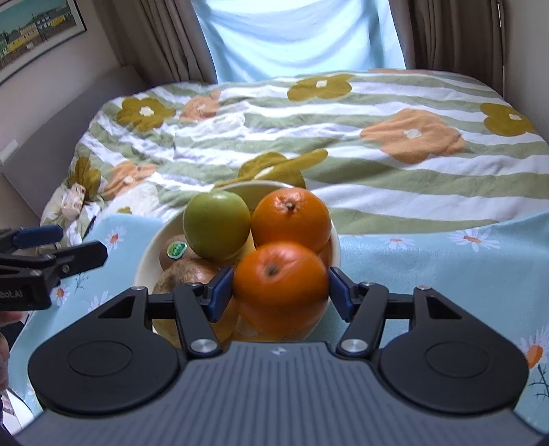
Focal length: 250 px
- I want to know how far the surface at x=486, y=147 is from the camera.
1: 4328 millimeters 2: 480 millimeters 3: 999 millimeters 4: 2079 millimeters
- 2
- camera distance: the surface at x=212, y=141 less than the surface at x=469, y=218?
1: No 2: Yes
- 1
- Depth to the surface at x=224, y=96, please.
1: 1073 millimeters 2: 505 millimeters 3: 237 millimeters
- 1
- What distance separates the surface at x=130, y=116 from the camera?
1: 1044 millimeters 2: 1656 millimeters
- 1
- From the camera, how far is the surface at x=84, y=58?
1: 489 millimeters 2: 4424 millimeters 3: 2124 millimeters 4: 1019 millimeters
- 4
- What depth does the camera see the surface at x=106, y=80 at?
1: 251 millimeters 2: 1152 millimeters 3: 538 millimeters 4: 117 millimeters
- 2
